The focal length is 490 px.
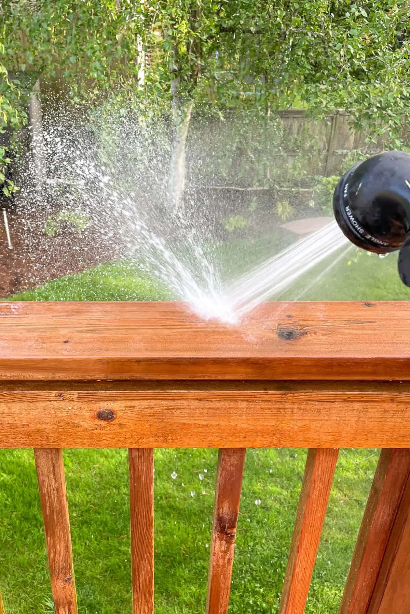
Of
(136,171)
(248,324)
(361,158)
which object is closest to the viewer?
(248,324)

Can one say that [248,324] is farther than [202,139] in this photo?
No

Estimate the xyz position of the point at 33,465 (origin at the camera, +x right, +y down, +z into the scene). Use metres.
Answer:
(-0.81, 0.75, 2.31)

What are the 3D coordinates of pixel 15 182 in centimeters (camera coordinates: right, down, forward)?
(-200, -131, 516)

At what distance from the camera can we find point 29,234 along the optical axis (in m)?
4.76

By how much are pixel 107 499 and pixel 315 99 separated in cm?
277

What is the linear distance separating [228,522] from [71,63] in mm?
3908

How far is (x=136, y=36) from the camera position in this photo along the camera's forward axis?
11.6ft

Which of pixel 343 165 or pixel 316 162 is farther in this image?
pixel 316 162

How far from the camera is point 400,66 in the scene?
3.28 m

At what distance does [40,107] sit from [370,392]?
4.97 meters

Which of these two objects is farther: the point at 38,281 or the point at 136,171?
the point at 136,171

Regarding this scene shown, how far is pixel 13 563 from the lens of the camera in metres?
1.84

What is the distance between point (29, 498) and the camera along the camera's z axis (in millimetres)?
2105

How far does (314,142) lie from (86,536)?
316 centimetres

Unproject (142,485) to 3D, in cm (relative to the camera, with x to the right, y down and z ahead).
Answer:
(-11, 31, 85)

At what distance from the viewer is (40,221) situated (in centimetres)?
498

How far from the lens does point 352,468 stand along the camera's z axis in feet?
7.86

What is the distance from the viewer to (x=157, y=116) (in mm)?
4262

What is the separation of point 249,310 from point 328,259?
395cm

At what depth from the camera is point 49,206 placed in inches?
193

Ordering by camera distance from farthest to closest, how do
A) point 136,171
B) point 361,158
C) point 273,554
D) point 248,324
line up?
1. point 136,171
2. point 361,158
3. point 273,554
4. point 248,324

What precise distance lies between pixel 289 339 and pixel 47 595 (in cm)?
153
